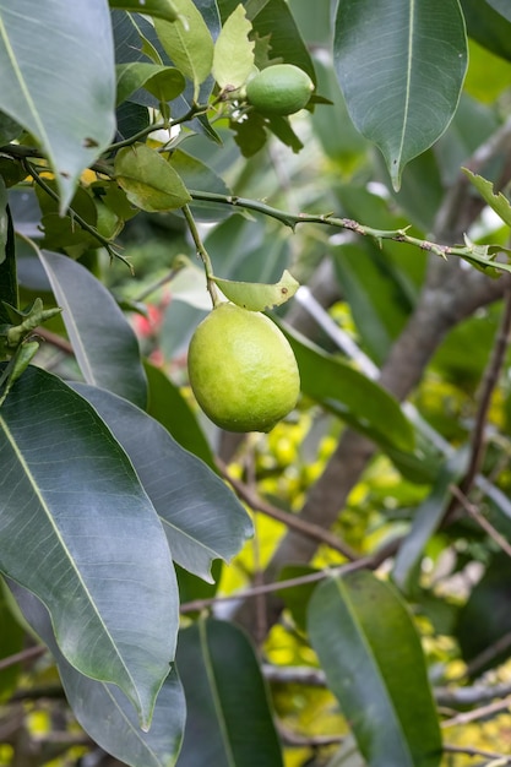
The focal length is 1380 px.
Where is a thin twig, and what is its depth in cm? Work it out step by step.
Position in the image: (298, 580)
Opposite edges: (180, 609), (396, 550)
Span in pixels = √((396 - 180)² + (609 - 550)²) = 224 px
Real span ≈ 17.4 cm
Distance = focal length × real span / span in pixels = 1380 × 17.4 / 224 = 107.2 cm
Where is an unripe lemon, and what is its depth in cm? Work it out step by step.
Position in the image: (243, 370)
Opposite edges: (217, 306), (267, 430)
Span in pixels = √((267 - 217)² + (430 - 306)²) = 134 px
Real span ≈ 6.0 cm
Distance = focal length × real span / span in pixels = 1380 × 6.0 / 134 = 61.8 cm
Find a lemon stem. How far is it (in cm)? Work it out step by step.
Position in the image: (202, 255)
Opposite edges: (185, 205), (217, 305)
Span in pixels = √((217 - 185)² + (305 - 205)²) = 105 px
Real span ≈ 4.8 cm
Distance = focal length × real span / span in pixels = 1380 × 4.8 / 105 = 63.1 cm
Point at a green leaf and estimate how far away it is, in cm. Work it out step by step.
Position in the image: (175, 487)
Opposite edges: (82, 384), (229, 558)
Span in pixels = √((229 - 82)² + (558 - 384)²) = 228 px
Real span ≈ 11.6 cm
Distance = focal length × real span / span in pixels = 1380 × 11.6 / 228 = 70.2 cm
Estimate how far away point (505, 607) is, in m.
1.275
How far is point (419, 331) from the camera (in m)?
1.284
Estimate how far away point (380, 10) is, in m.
0.693
